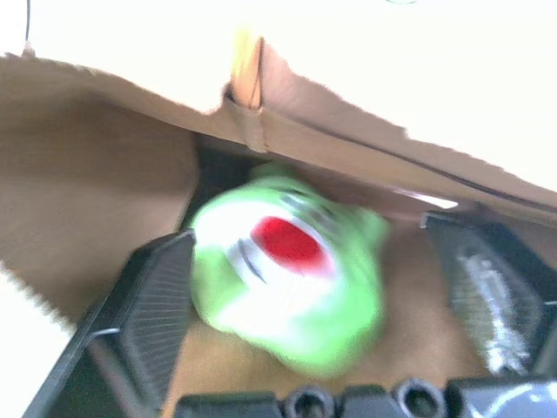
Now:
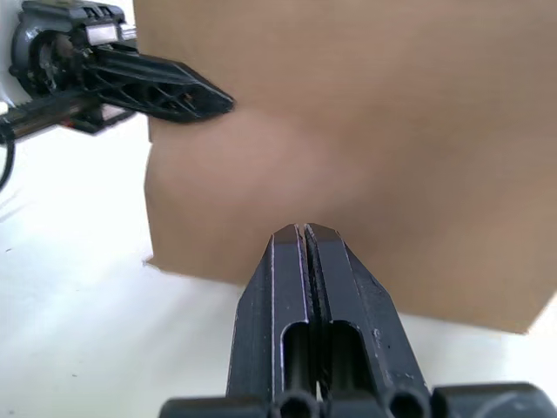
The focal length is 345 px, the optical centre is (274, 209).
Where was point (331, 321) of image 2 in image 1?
on the gripper
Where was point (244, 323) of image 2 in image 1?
on the gripper
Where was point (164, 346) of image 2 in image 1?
out of view
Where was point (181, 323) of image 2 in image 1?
out of view
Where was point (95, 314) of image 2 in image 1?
out of view
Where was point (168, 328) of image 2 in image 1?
out of view
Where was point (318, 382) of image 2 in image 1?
on the gripper
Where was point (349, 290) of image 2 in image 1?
on the gripper
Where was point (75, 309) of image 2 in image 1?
out of view
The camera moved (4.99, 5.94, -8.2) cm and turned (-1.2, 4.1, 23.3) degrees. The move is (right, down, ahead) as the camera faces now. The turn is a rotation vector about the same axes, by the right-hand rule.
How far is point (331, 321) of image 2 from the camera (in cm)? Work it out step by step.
In image 1: it moves with the camera, so can't triangulate
Depth ≈ 6.0 cm
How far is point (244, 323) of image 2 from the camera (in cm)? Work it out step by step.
In image 1: it moves with the camera, so can't triangulate
Depth ≈ 6.3 cm
